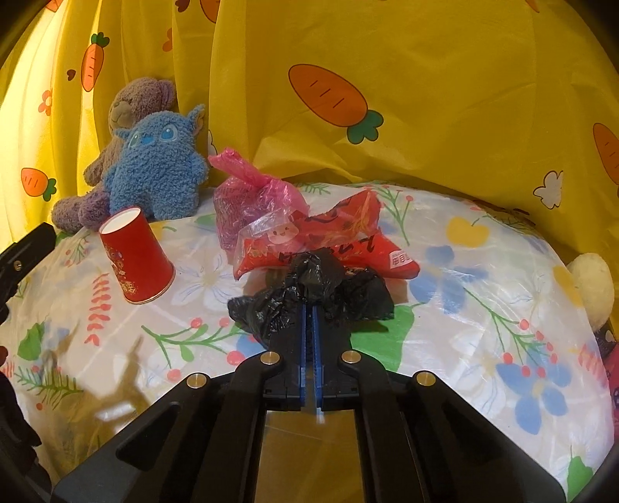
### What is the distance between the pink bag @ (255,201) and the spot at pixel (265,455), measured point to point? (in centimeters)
21.0 cm

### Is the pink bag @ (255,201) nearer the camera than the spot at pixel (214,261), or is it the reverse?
the pink bag @ (255,201)

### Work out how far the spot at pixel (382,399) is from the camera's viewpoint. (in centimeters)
5.8 cm

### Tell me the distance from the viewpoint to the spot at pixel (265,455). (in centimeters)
10.6 cm

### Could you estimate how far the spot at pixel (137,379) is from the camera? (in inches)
5.4 in

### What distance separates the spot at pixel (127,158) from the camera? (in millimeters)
279 mm

